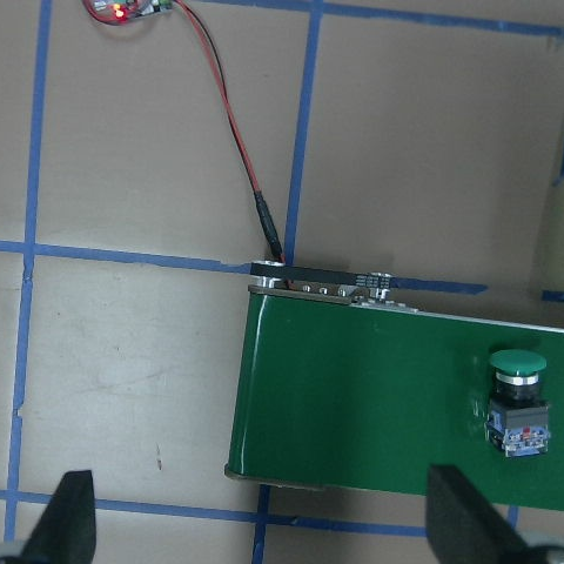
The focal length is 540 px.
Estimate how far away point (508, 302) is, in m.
0.51
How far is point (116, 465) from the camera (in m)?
0.52
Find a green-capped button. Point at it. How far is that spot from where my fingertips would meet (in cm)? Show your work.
Where the fingertips would meet: at (255, 479), depth ≈ 16.0 cm
Green-capped button: at (514, 361), depth ≈ 43.0 cm
Forward = object depth − fingertip depth = 43.0 − 16.0 = 27.0 cm
Right of the fingertips ≈ 22.5 cm
Down from the fingertips ≈ 0.4 cm
Total distance = √(forward² + right² + down²) = √(27.0² + 22.5² + 0.4²) = 35.1 cm
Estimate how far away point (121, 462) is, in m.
0.52
